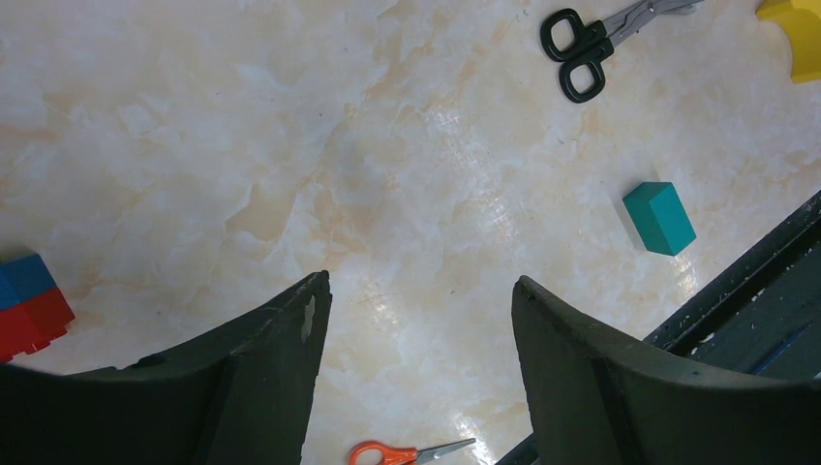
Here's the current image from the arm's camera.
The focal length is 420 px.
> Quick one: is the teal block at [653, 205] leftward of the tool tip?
No.
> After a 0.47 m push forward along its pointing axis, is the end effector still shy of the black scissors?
No.
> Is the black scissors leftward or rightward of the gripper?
right
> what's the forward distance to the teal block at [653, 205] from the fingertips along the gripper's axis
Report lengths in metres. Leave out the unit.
0.123
